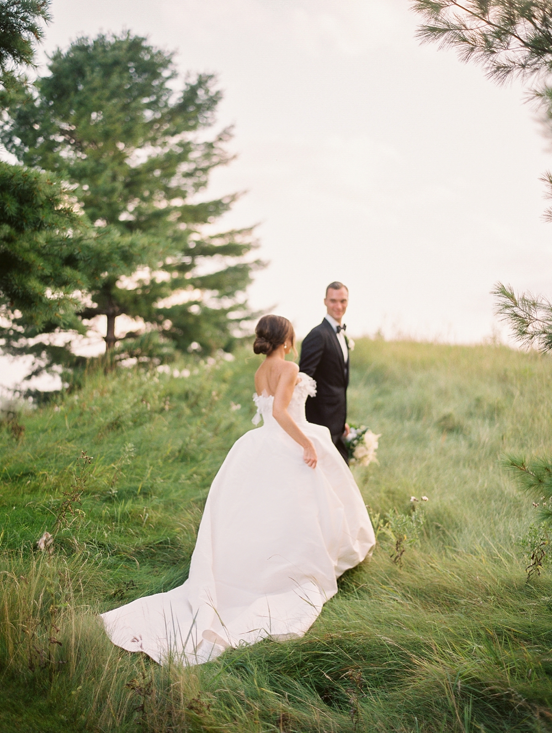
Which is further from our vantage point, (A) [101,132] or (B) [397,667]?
(A) [101,132]

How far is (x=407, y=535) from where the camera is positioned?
211 inches

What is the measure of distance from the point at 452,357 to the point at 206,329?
7229 millimetres

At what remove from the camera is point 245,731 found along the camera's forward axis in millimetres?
2629

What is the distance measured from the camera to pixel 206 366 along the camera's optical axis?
12.4m

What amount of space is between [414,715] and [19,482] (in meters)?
4.82

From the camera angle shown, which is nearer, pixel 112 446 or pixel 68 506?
pixel 68 506

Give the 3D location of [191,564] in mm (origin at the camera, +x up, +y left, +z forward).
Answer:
(-1593, 676, 4301)

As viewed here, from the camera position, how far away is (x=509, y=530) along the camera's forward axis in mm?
5355

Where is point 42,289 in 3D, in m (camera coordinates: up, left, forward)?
(0.82, 2.50, 5.73)

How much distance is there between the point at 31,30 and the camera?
525cm

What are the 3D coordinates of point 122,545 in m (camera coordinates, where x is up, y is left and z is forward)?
(-1.70, 1.46, 5.09)

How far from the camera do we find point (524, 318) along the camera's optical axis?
11.3 ft

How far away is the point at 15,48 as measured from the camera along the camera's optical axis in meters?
5.29

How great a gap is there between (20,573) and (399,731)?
2972mm

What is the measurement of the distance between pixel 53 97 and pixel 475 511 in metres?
14.0

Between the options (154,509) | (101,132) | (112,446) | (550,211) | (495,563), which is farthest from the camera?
(101,132)

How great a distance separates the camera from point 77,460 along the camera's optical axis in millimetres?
6191

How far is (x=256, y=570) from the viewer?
4176 mm

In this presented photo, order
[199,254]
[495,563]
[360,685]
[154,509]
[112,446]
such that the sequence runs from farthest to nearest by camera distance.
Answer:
[199,254] → [112,446] → [154,509] → [495,563] → [360,685]

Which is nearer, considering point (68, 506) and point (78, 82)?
point (68, 506)

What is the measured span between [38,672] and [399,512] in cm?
424

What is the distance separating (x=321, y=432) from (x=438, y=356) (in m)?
8.15
